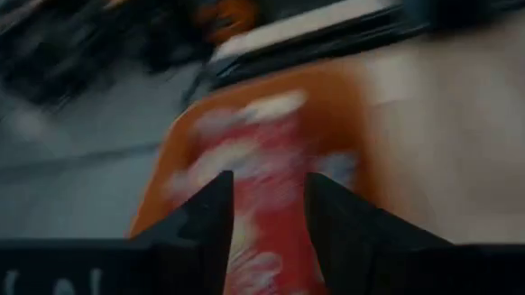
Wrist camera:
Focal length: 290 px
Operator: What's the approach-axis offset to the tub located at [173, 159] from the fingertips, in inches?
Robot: 5.3 in
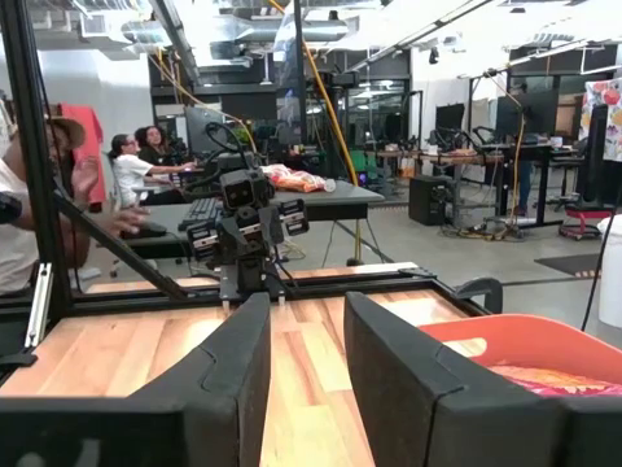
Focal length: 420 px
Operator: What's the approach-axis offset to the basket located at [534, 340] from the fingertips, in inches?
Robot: 10.5 in
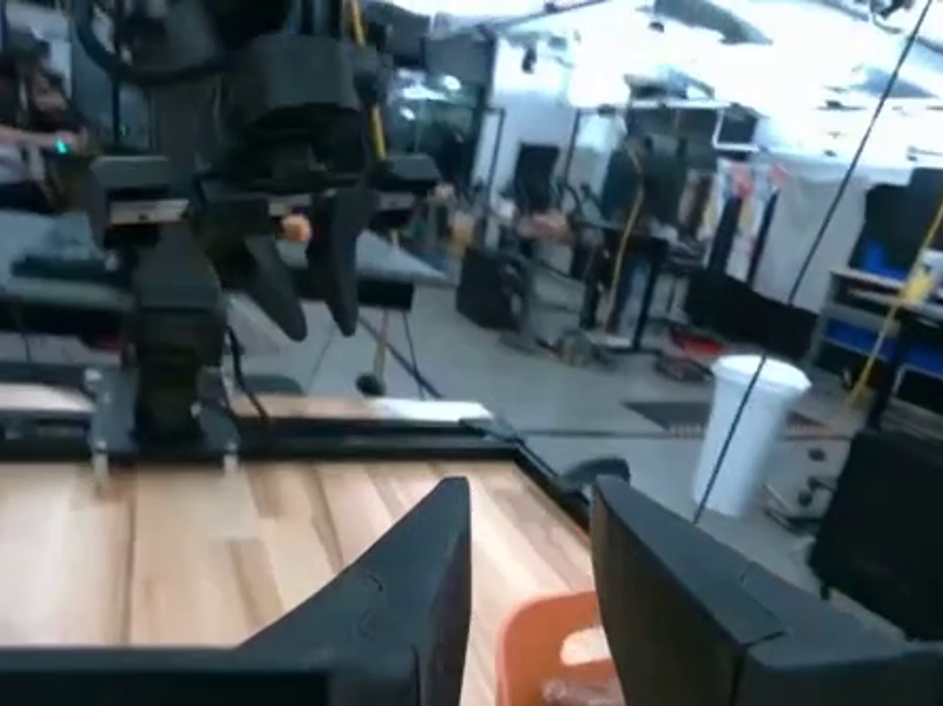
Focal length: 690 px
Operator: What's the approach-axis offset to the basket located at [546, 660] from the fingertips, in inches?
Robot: 6.3 in
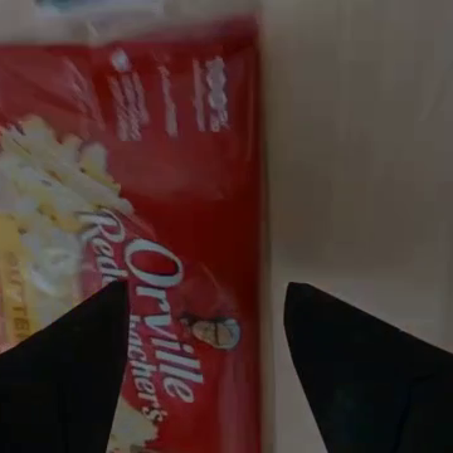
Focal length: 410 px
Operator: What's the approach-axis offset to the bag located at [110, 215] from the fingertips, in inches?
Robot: 0.5 in
